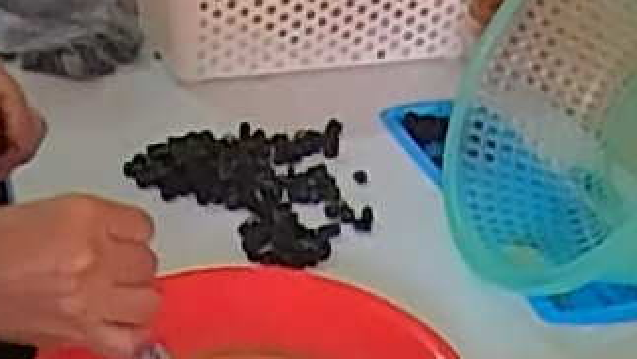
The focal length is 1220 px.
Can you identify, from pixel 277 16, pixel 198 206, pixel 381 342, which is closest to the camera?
pixel 381 342

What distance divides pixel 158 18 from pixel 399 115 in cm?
20.2

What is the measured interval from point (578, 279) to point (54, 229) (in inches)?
12.11

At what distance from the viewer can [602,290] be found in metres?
0.729

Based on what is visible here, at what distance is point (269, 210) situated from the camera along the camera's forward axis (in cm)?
80.3

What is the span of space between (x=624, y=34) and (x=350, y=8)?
8.57 inches

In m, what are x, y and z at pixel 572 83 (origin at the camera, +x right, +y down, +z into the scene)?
(0.166, -0.063, 0.833)

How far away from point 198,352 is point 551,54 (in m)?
0.318

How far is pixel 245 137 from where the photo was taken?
884 mm

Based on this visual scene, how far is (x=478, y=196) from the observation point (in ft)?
2.647

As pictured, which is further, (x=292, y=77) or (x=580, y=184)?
(x=292, y=77)

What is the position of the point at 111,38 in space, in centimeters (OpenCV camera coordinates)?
(-16.5, -11.3, 96.2)

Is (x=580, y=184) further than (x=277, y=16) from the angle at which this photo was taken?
No

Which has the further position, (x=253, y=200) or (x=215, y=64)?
(x=215, y=64)

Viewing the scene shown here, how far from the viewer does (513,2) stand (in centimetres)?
81.8

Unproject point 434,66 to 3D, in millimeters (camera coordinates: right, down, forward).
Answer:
(93, -93, 1012)

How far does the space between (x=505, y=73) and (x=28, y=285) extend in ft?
1.297

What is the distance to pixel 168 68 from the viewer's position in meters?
0.973

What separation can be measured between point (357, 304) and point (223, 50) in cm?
31.2

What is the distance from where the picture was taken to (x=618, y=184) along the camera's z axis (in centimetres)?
81.6

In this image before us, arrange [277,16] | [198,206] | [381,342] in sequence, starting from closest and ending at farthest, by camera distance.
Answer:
[381,342] → [198,206] → [277,16]

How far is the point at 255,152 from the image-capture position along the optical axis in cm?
86.8

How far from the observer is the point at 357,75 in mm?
993
